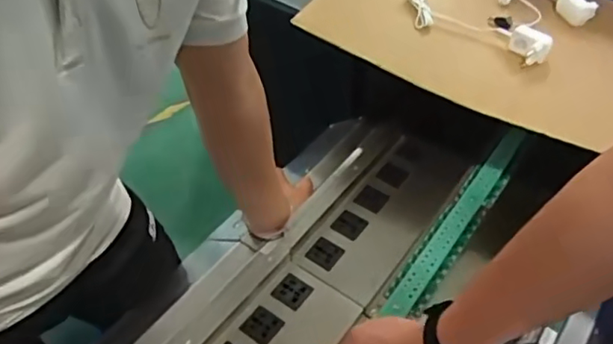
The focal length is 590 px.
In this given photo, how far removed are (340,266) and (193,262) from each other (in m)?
0.244

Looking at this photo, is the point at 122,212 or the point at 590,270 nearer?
the point at 590,270

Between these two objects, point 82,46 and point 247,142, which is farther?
point 247,142

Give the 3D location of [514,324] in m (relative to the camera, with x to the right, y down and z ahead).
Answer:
(0.178, 0.129, 0.505)

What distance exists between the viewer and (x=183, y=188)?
162.0cm

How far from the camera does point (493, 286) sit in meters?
0.499

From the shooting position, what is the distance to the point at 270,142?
0.759 metres

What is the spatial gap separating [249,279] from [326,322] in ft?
0.364

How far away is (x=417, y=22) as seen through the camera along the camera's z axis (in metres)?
0.900

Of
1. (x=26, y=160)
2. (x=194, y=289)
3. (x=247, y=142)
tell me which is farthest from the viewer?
(x=194, y=289)

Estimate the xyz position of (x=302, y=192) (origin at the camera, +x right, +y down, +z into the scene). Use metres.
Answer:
(-0.004, 0.030, 0.910)

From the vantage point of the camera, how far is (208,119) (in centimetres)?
68.7

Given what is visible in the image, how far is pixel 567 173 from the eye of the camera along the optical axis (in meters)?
0.924

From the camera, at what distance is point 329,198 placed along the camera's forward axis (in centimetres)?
86.4

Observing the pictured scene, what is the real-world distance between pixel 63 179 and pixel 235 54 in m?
0.221

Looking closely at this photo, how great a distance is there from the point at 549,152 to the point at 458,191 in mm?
169

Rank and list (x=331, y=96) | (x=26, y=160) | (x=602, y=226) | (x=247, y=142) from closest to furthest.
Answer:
(x=602, y=226)
(x=26, y=160)
(x=247, y=142)
(x=331, y=96)

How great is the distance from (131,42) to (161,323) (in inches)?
16.33

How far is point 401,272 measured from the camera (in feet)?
2.642

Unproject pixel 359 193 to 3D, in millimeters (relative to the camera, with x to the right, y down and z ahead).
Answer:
(82, 31, 890)

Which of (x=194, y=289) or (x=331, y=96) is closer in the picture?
(x=194, y=289)

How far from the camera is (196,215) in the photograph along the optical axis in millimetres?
1669

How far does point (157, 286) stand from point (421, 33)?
0.538 m
